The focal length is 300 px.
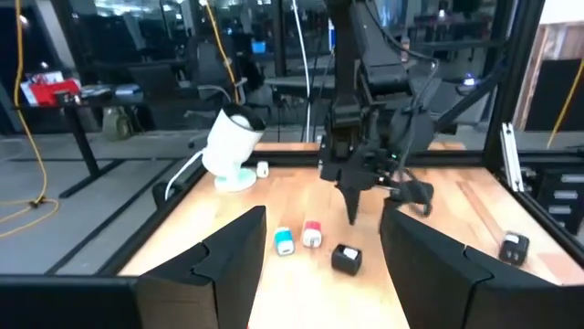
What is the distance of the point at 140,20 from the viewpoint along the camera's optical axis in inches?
128.10

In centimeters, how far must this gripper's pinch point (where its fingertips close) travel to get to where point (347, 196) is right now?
42.3

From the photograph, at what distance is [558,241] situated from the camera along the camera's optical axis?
48.8 centimetres

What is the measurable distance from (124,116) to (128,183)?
4.410ft

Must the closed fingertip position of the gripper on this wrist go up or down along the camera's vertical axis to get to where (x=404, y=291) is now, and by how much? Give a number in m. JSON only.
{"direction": "down", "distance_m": 0.017}

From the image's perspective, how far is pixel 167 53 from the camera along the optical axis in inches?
132.55

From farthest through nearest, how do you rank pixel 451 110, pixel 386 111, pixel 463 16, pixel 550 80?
1. pixel 463 16
2. pixel 550 80
3. pixel 451 110
4. pixel 386 111

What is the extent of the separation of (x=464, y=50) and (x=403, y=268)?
3.884 metres

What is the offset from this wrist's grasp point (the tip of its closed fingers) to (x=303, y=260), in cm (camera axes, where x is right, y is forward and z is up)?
(0.4, 37.7, -13.5)

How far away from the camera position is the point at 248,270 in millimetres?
82

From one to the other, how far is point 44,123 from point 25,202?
1.700 m

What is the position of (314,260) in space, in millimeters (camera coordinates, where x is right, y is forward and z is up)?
(32, 485, -152)

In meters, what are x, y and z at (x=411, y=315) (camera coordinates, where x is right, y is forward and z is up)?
(0.033, 0.083, -0.042)

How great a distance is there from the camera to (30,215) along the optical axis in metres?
2.215

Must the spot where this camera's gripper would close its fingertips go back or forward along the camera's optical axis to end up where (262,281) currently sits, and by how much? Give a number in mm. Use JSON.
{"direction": "forward", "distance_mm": 343}

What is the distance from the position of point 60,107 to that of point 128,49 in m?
1.510

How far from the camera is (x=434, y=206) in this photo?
1.961 feet

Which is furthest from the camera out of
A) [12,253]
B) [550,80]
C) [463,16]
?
[463,16]

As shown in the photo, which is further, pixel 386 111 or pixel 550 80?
pixel 550 80

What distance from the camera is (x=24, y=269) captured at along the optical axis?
66.59 inches

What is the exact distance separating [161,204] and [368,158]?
1.535 feet

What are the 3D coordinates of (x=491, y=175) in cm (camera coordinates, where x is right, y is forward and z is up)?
(46.5, 69.3, -1.8)

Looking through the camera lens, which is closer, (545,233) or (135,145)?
(545,233)

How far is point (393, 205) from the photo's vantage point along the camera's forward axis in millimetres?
476

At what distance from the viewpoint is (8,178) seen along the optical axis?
2.836 m

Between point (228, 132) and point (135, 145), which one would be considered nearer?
point (228, 132)

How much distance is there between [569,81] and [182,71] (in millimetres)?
3561
